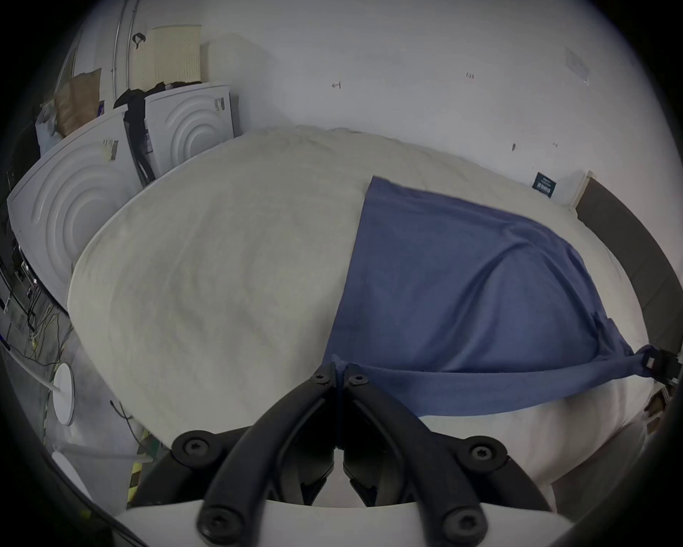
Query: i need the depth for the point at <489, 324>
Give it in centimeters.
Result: I'd say 18.4 centimeters.
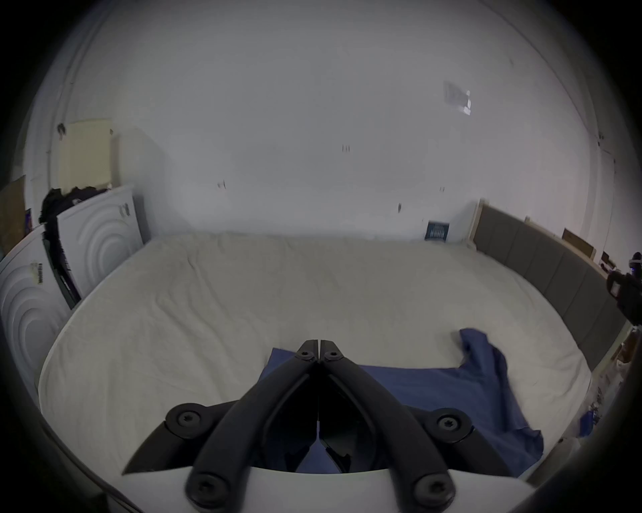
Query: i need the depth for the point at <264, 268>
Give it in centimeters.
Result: I'd say 64.8 centimeters.
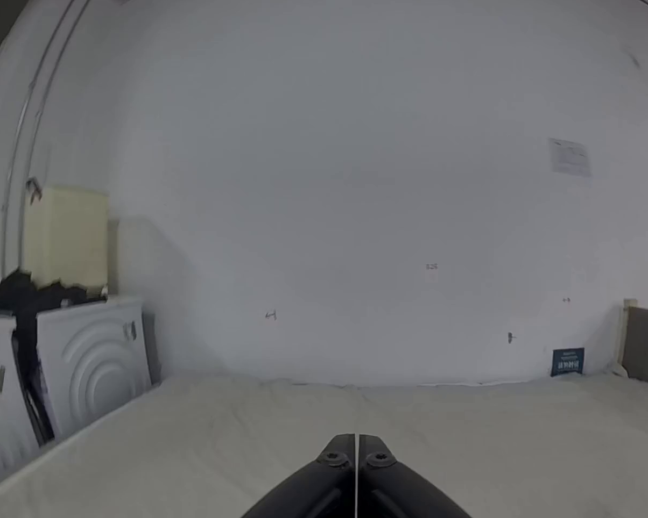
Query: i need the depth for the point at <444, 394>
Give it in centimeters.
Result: I'd say 93.8 centimeters.
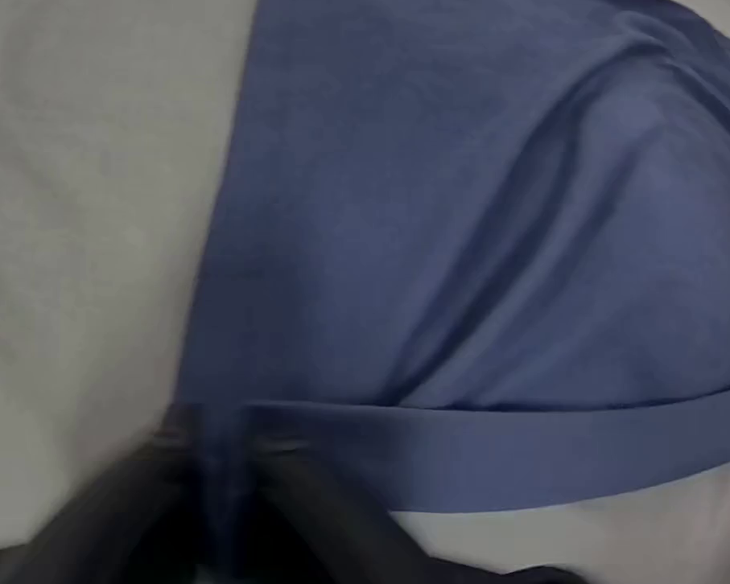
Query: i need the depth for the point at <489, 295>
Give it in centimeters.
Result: I'd say 18.2 centimeters.
